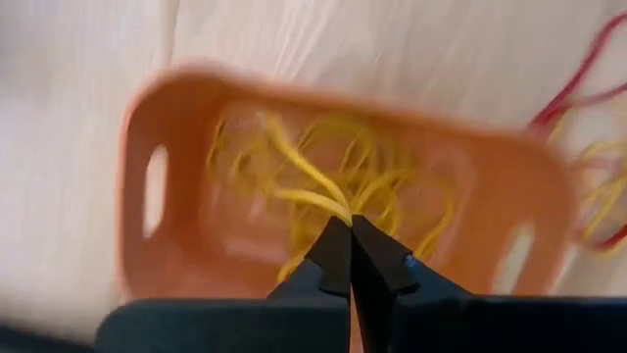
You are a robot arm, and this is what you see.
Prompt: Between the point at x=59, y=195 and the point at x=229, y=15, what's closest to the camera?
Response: the point at x=229, y=15

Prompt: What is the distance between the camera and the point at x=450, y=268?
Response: 16.8 cm

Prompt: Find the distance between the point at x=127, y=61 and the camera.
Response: 15.4 cm

